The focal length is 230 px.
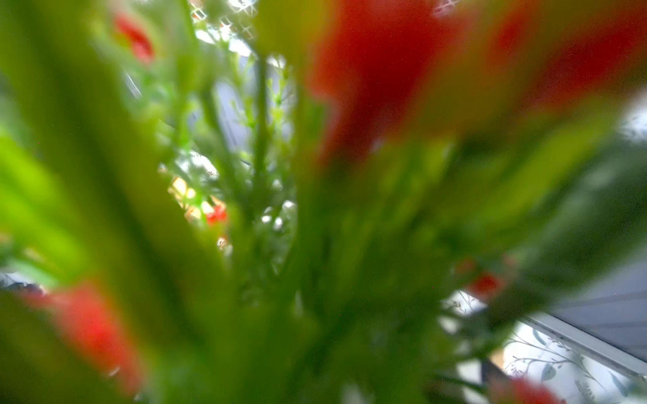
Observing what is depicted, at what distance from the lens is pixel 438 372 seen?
0.09 m

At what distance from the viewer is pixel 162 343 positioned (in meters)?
0.13

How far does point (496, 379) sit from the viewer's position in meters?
0.07

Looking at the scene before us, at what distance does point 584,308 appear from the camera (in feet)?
1.26

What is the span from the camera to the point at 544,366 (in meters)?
0.35

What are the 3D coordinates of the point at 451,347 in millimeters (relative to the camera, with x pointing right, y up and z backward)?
(50, -51, -84)

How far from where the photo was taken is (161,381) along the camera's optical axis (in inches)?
2.51

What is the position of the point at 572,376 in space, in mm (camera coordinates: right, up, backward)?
(386, -249, -340)

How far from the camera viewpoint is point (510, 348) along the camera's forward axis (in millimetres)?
357

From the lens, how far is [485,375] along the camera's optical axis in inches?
2.76

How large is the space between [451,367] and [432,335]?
1.1cm

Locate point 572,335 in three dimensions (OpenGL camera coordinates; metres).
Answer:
(0.416, -0.205, -0.367)

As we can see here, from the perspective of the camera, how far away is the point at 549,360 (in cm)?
35.1
